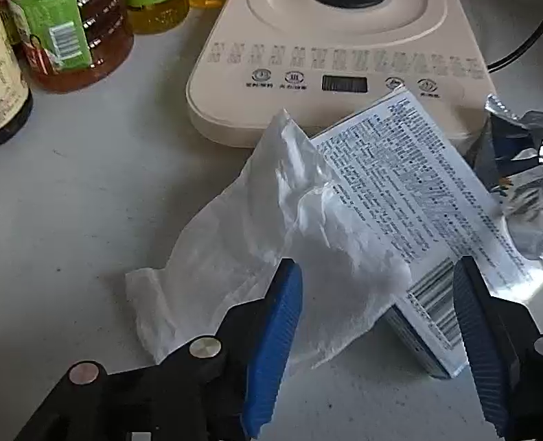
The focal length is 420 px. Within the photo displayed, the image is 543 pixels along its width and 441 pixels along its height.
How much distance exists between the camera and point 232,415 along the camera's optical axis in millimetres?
70

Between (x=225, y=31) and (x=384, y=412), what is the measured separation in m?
0.223

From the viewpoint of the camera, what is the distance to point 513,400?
0.063 meters

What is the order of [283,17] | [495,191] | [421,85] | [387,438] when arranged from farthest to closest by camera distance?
1. [283,17]
2. [421,85]
3. [495,191]
4. [387,438]

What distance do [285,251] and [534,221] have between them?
0.347ft

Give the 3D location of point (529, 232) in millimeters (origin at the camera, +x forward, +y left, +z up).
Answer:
(151, -106, -7)

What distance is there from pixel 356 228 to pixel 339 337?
0.123 ft

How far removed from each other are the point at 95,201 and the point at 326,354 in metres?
0.144

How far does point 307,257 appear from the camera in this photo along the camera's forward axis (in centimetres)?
14.1

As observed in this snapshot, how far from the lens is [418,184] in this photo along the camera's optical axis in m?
0.154

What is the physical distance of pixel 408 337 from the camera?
0.145 m

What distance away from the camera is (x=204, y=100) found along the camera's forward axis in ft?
0.682

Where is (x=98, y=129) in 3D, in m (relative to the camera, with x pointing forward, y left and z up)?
(0.242, 0.109, 0.051)

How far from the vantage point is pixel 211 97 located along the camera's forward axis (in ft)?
0.685

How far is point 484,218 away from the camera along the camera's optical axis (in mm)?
152

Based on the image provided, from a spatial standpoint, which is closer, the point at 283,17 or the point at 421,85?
the point at 421,85

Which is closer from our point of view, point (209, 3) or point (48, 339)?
point (48, 339)

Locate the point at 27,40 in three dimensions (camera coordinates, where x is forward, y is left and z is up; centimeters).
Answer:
(22.7, 17.0, 10.7)

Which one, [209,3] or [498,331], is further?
[209,3]

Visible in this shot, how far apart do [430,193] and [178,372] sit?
0.381 ft

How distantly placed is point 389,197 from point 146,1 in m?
0.235

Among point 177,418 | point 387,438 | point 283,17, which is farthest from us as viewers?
point 283,17

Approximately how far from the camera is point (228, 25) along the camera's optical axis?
24.5 centimetres
